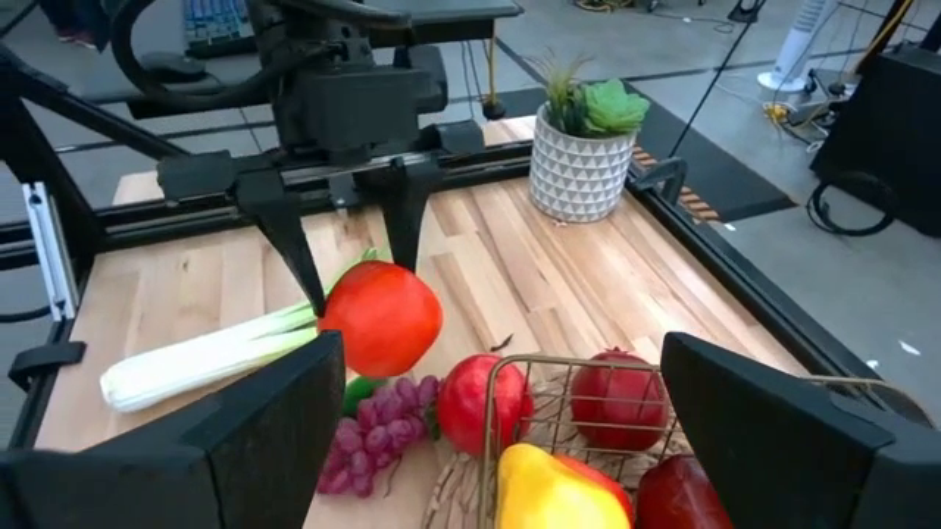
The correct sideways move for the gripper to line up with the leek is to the left.
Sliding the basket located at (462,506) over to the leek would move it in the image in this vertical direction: up.
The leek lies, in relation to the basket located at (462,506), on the left side of it in the image.
